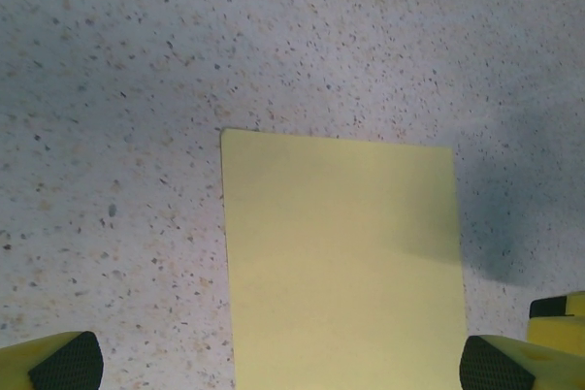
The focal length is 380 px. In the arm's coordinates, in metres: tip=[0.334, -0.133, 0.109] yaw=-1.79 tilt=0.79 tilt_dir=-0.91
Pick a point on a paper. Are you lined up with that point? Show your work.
Paper: at (348, 325)
Where the gripper would land if lowered straight down: (166, 305)
Offset right in the picture ≈ 0.113 m
Offset up in the picture ≈ -0.020 m
Picture right, in the arm's axes = (cos(yaw), sin(yaw)) = (cos(-1.79), sin(-1.79)) = (-0.217, -0.976)
Picture up, in the arm's axes = (-sin(yaw), cos(yaw)) = (0.976, -0.217)
Move = offset right · picture right + offset up · picture up = 0.113 · (-0.217, -0.976) + (-0.020) · (0.976, -0.217) = (-0.044, -0.106) m
Goal = tip + move = (0.334, -0.133) + (-0.044, -0.106) = (0.290, -0.239) m
Distance to move = √((-0.044)² + (-0.106)²) = 0.115 m
Lined up (within 0.02 m)? 0.115 ≥ 0.02, so no
